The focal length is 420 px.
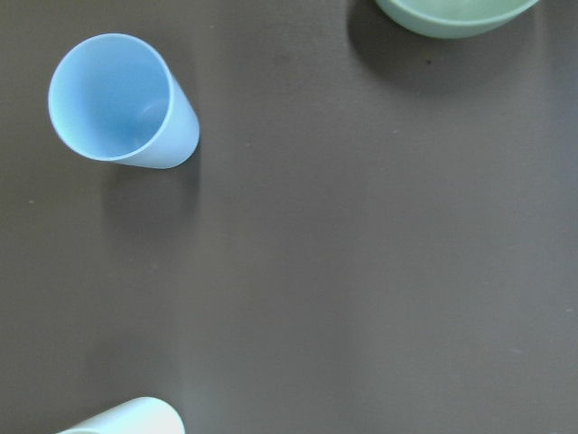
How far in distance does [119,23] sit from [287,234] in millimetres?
220

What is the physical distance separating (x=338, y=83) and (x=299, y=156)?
0.063 m

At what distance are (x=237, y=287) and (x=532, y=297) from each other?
0.685 feet

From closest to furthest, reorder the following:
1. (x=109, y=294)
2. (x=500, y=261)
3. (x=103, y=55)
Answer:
(x=103, y=55) → (x=500, y=261) → (x=109, y=294)

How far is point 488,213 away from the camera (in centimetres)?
29.7

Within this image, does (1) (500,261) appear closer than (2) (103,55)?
No

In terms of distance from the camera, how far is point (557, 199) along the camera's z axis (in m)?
0.293

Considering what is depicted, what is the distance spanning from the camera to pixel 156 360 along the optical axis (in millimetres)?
315

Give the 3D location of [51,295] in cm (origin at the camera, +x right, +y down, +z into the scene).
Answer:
(-18.7, 6.2, 32.7)

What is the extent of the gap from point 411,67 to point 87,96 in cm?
23.0

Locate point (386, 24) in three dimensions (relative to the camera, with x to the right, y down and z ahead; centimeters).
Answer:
(7.3, -14.4, 31.5)

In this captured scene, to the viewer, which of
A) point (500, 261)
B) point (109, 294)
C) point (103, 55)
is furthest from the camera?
point (109, 294)

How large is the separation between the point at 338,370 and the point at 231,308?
89 millimetres

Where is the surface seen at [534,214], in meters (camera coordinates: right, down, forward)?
(0.172, -0.001, 0.294)

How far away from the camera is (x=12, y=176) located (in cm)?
33.9

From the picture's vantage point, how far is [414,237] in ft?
0.988

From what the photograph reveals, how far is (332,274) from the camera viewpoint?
12.02 inches

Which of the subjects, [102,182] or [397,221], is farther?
[102,182]

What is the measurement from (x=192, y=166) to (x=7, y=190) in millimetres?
155

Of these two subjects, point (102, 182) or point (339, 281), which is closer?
point (339, 281)

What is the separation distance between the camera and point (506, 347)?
11.38 inches

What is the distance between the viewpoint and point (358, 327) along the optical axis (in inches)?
11.84

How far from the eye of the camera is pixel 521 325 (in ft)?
0.949
